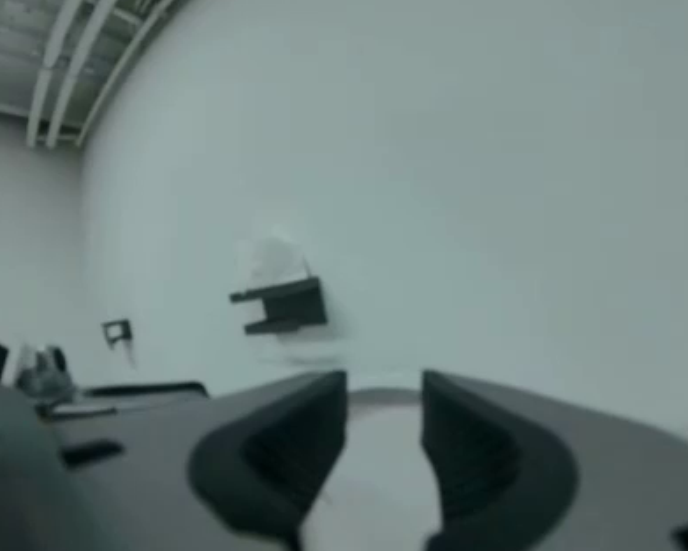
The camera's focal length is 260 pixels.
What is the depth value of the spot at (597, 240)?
About 0.291 m

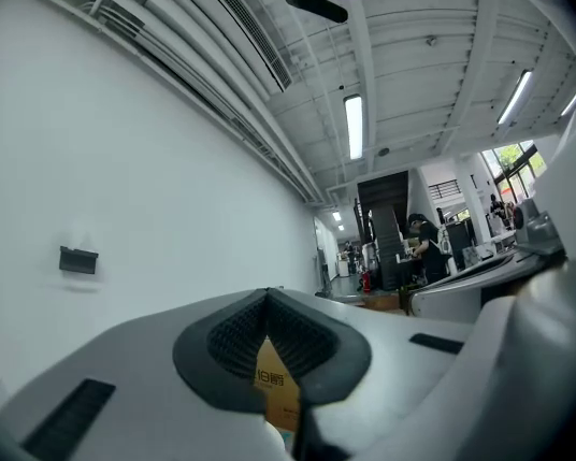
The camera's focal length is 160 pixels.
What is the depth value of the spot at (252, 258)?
About 1.664 m

